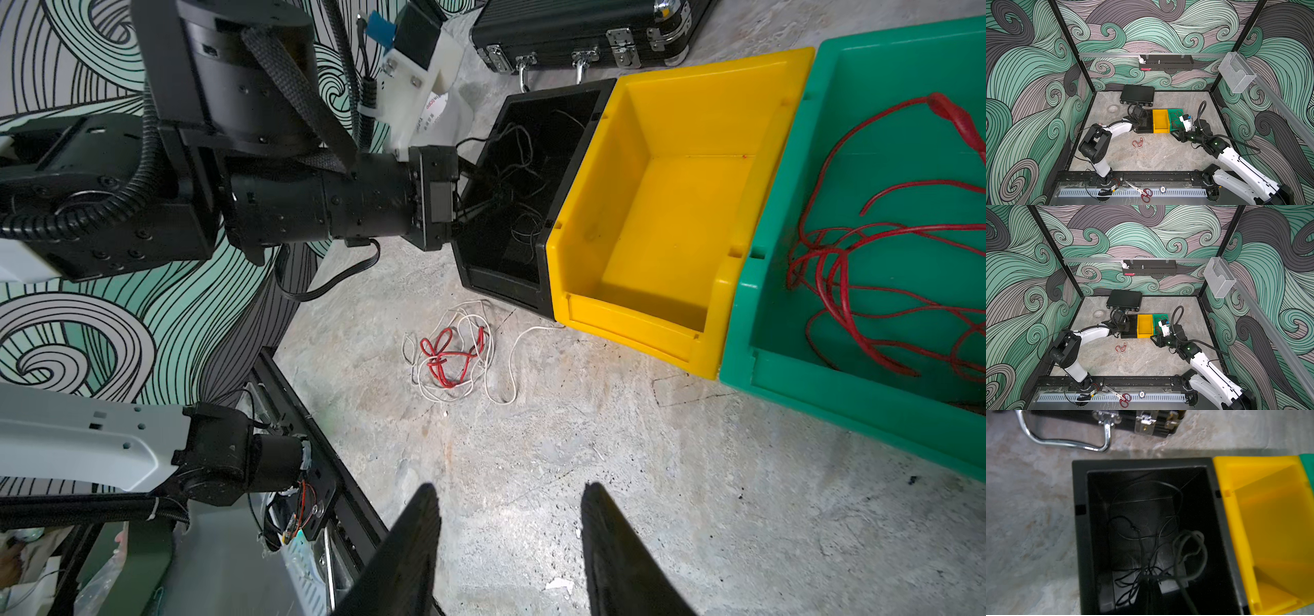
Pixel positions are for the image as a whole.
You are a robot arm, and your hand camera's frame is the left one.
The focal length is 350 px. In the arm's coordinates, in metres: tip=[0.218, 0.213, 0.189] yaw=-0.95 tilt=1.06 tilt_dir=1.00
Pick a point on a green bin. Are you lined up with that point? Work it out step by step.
Green bin: pixel (854, 405)
Where the gripper would land, going straight down: (654, 497)
Error right in the picture ≈ 0.107 m
Error up in the picture ≈ 0.034 m
Picture right, in the arm's axes = (cos(yaw), sin(yaw)) = (cos(-0.95), sin(-0.95)) = (0.582, -0.813)
Picture up, in the arm's axes = (-sin(yaw), cos(yaw)) = (0.813, 0.582)
Move = error right * picture right + error up * picture up = 0.107 * (0.582, -0.813) + 0.034 * (0.813, 0.582) = (0.090, -0.067) m
New position = tip + move = (0.218, 0.213) + (0.090, -0.067) = (0.308, 0.146) m
Distance to move = sqrt(0.090^2 + (-0.067)^2) = 0.112 m
Lined up (within 0.02 m)? 0.112 >= 0.02, so no
